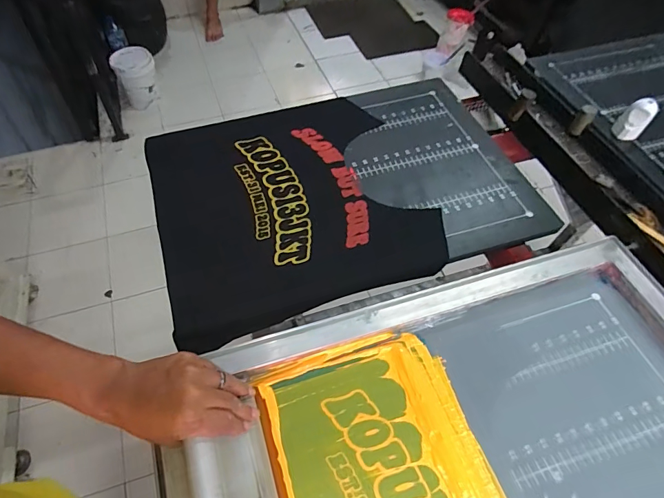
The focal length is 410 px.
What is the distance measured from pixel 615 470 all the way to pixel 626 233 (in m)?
0.343

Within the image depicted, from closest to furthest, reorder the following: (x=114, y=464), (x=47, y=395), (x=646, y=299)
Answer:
(x=47, y=395)
(x=646, y=299)
(x=114, y=464)

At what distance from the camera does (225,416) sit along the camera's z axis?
374 mm

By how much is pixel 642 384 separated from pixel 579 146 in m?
0.399

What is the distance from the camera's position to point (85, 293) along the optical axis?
1363 millimetres

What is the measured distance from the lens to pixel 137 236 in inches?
59.29

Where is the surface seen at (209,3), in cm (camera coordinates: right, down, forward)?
(-71.6, -141.8, 229.7)

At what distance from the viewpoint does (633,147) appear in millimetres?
749

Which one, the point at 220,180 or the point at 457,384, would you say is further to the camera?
the point at 220,180

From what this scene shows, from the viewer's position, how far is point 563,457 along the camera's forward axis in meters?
0.478

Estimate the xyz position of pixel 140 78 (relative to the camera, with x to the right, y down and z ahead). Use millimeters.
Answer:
(-856, -761, 1744)

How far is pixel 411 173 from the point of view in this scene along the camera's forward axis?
701mm

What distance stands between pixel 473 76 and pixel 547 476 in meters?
0.681

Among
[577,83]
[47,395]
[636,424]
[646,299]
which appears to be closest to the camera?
[47,395]

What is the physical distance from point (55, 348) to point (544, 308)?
0.583m

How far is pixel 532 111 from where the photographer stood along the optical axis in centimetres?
78.1

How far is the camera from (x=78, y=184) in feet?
5.359

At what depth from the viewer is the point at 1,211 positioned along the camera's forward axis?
150.9 centimetres

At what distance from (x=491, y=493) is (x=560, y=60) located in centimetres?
82.3

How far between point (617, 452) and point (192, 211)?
2.088ft

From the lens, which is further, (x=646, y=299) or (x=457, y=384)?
(x=646, y=299)

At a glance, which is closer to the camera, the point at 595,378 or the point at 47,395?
the point at 47,395

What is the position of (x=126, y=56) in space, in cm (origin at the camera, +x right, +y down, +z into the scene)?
(-91.8, -85.6, 173.1)
